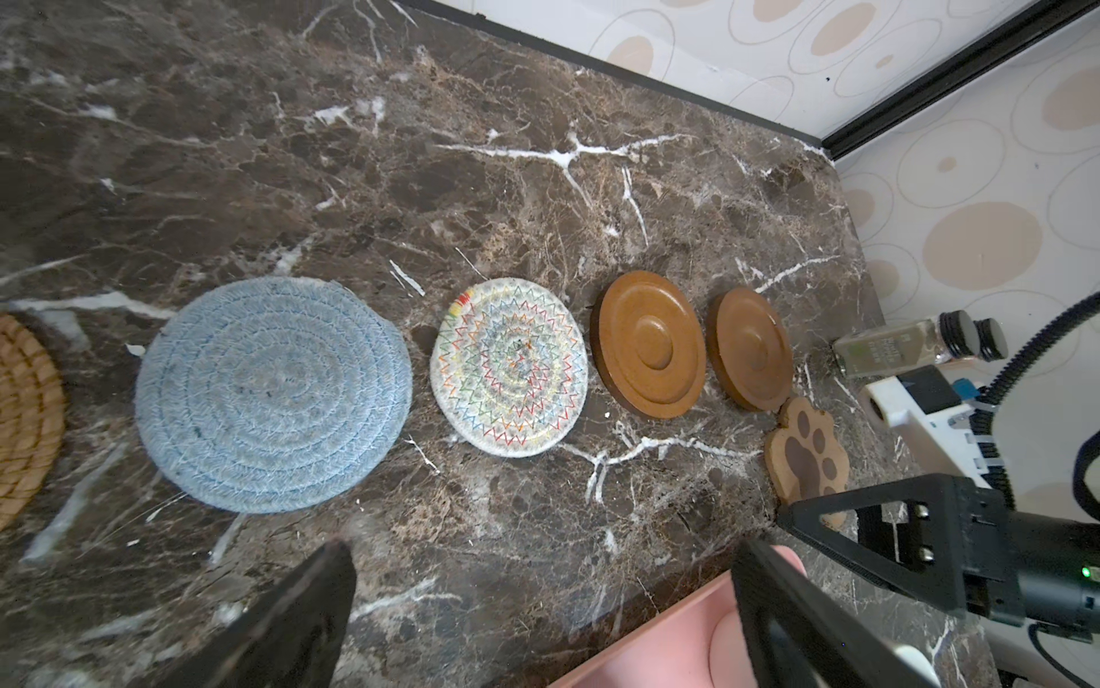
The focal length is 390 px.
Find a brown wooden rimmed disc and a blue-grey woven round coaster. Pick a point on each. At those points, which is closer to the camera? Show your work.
Brown wooden rimmed disc: at (647, 333), depth ~ 30.1 cm
Blue-grey woven round coaster: at (272, 399), depth ~ 17.7 cm
Compare the depths: 17.7 < 30.1
Closer to the camera: blue-grey woven round coaster
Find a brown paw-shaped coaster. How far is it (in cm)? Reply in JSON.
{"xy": [804, 452], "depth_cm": 35.6}
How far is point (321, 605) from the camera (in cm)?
8.0
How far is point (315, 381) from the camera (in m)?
0.187
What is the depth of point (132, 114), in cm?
18.1
